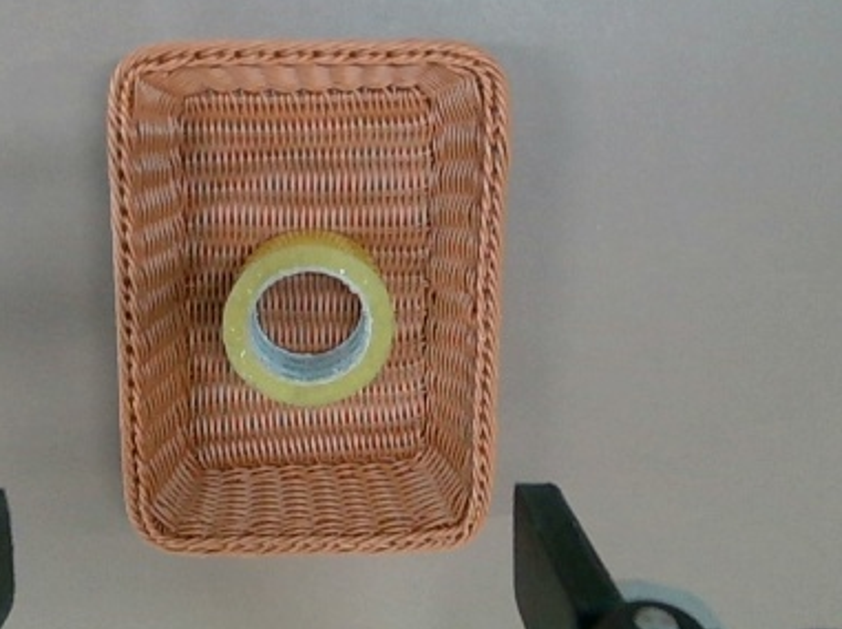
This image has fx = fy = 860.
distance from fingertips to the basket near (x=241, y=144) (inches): 17.0
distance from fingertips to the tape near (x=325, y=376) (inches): 16.2
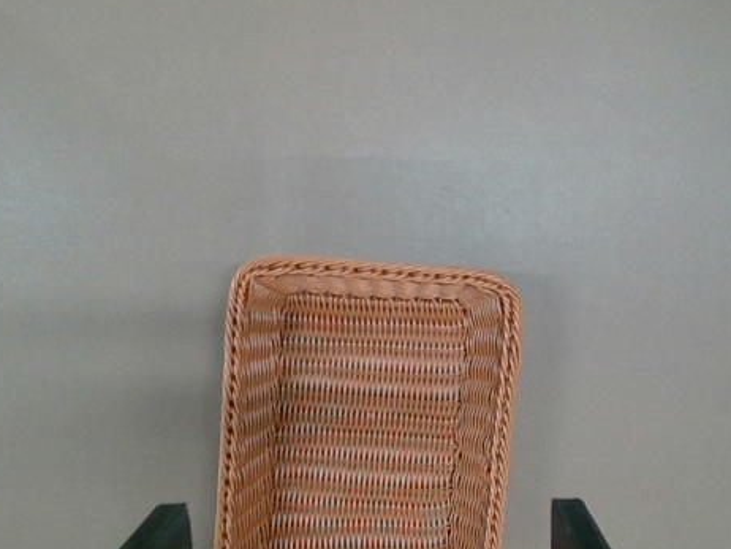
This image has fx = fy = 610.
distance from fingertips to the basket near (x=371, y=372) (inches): 16.0
